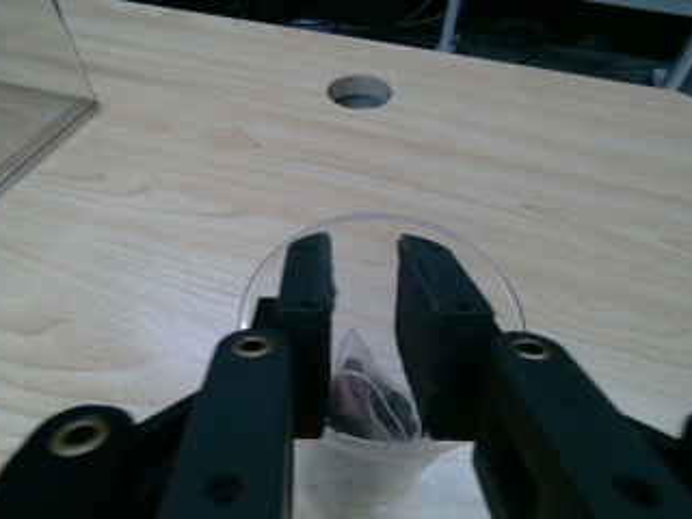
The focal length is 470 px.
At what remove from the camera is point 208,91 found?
355 millimetres

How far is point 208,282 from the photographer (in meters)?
0.238

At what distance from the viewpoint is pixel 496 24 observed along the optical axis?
1.921 meters

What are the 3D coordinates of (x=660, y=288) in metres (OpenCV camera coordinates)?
(0.163, 0.015, 0.249)

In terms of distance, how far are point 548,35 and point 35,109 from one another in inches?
79.81

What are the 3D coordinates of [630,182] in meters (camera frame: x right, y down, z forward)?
(0.179, -0.049, 0.304)

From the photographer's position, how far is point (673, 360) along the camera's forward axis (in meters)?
0.223

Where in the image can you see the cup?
[483,264]

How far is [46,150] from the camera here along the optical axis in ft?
0.980

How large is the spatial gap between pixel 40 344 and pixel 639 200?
1.117 ft

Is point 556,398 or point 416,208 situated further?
point 416,208

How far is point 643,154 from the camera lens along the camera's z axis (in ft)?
1.063

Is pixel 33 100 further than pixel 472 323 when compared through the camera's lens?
Yes

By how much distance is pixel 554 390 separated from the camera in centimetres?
6.3

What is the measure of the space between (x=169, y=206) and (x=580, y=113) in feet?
0.980

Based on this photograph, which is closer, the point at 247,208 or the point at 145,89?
the point at 247,208

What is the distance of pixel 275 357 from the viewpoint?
0.227 feet

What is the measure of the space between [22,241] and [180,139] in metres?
0.117
